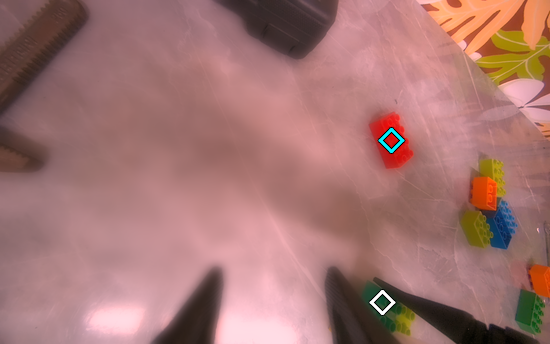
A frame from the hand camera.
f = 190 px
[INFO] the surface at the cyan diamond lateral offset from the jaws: right by 15.3 cm
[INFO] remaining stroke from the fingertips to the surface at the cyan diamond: 17.8 cm
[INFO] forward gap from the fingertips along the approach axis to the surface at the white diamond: 5.2 cm
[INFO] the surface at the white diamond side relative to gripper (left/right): right
